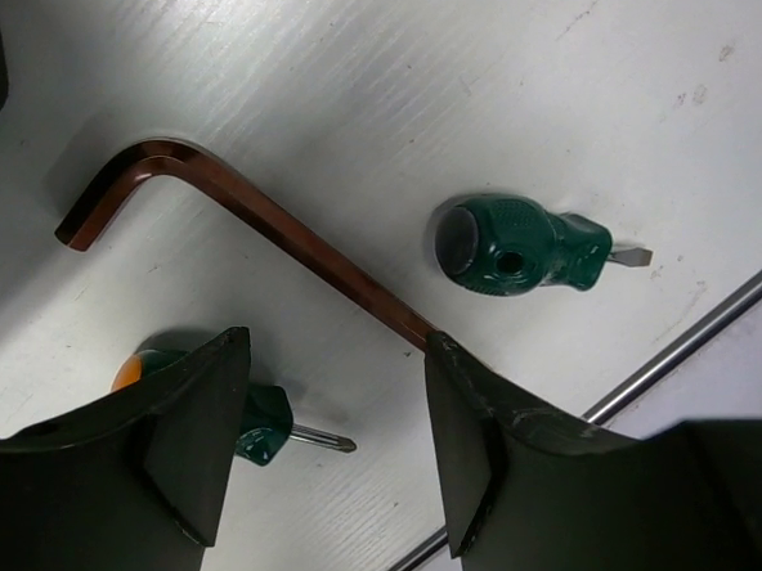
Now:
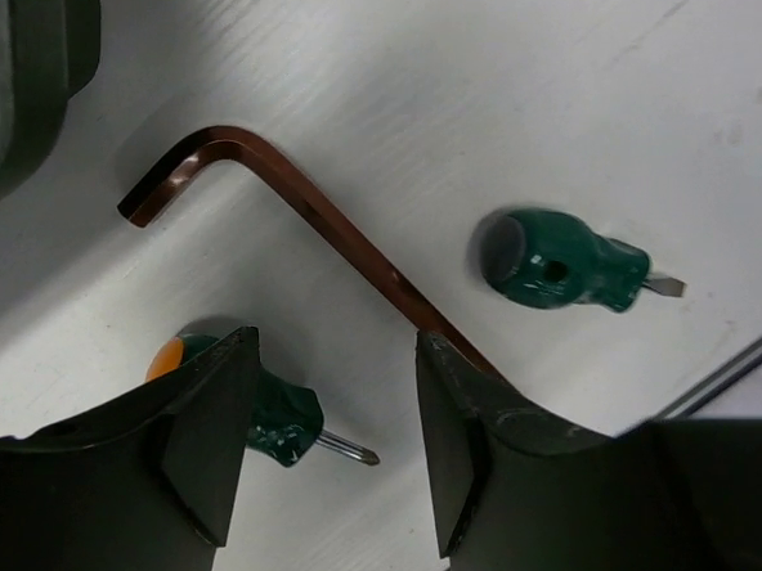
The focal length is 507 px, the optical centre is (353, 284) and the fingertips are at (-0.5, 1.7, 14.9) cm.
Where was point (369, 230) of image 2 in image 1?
[321, 228]
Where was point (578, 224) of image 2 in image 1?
[533, 209]
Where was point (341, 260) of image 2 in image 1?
[297, 263]
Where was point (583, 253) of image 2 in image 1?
[540, 239]
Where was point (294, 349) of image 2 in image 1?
[260, 350]
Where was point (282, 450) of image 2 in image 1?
[253, 452]
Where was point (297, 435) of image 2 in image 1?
[265, 437]
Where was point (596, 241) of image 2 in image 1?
[553, 224]
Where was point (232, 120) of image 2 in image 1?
[163, 132]
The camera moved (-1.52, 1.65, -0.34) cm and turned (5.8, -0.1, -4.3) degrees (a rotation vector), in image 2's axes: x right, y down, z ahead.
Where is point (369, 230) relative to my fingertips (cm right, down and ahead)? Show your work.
In image 1: (321, 228)
Lens distortion: small
Corrected for the turn = (321, 228) rotated by (-5.8, 0.1, 4.3) degrees = (324, 277)
Shift in y = 277 - 230 = 47 px
Pixels from centre = 277 - 284 = -7 px
Depth = (focal length · move down - pixels from centre · move ahead) / shift = (507 · 1.65 - (-7) · (-0.34)) / 47 = (836.55 - 2.38) / 47 = 834.17 / 47 = 17.7 cm
Right of the camera = (x - centre x) · depth / focal length = (369 - 353) · 17.7 / 507 = 0.6 cm
Down from the camera = (y - centre y) · depth / focal length = (230 - 284) · 17.7 / 507 = -1.9 cm
From the fingertips = (right, down, depth) - fingertips = (0.6, -1.9, 17.7) - (-0.5, 1.7, 14.9) = (1.1, -3.6, 2.8) cm
If I closed now, would that point be between the fingertips? no
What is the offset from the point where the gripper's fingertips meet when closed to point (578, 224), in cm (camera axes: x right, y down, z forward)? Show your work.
In image 1: (533, 209)
Lens distortion: small
Corrected for the turn = (533, 209) rotated by (-5.8, 0.1, 4.3) degrees = (536, 274)
Shift in y = 274 - 224 = 50 px
Pixels from centre = 274 - 284 = -10 px
Depth = (focal length · move down - pixels from centre · move ahead) / shift = (507 · 1.65 - (-10) · (-0.34)) / 50 = (836.55 - 3.4) / 50 = 833.15 / 50 = 16.7 cm
Right of the camera = (x - centre x) · depth / focal length = (578 - 353) · 16.7 / 507 = 7.4 cm
Down from the camera = (y - centre y) · depth / focal length = (224 - 284) · 16.7 / 507 = -2.0 cm
From the fingertips = (right, down, depth) - fingertips = (7.4, -2.0, 16.7) - (-0.5, 1.7, 14.9) = (7.9, -3.7, 1.8) cm
If I closed now, would that point be between the fingertips? no
